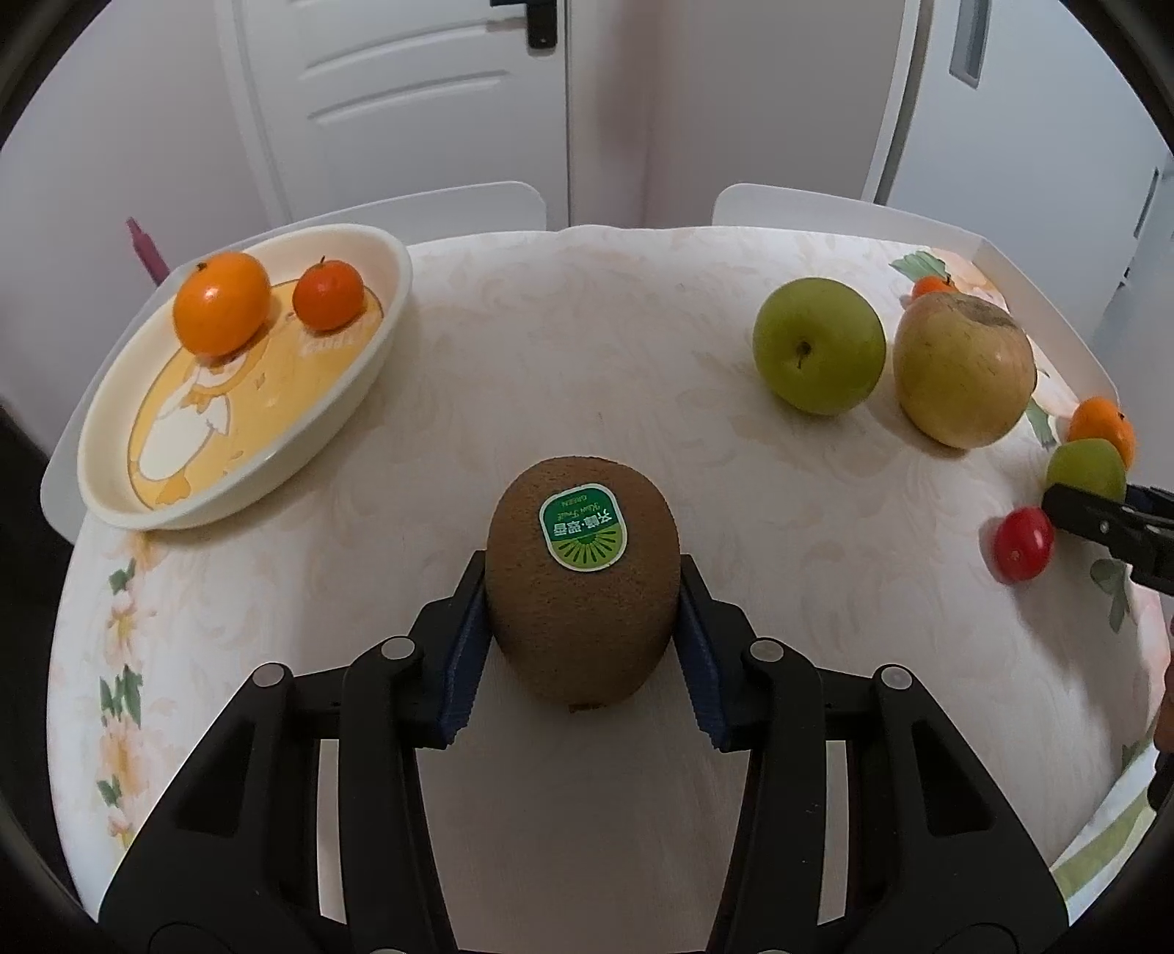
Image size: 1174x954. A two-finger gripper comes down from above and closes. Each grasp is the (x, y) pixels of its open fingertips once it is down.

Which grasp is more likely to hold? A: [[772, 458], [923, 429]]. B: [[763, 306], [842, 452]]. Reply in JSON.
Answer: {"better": "B", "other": "misses"}

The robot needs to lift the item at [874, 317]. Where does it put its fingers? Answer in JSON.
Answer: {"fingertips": [[757, 301], [882, 452]]}

